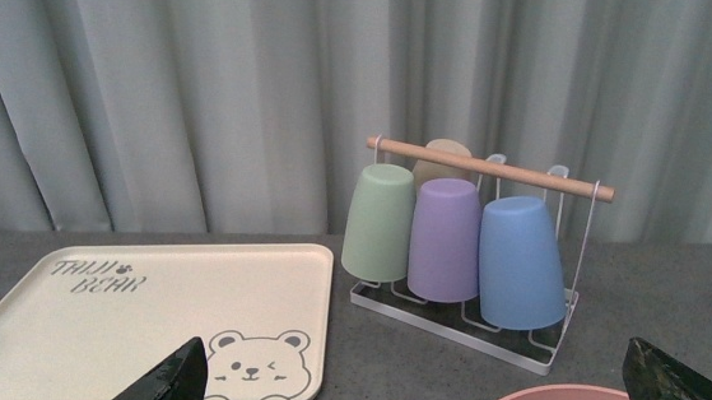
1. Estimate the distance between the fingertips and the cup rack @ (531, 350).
approx. 17.5 inches
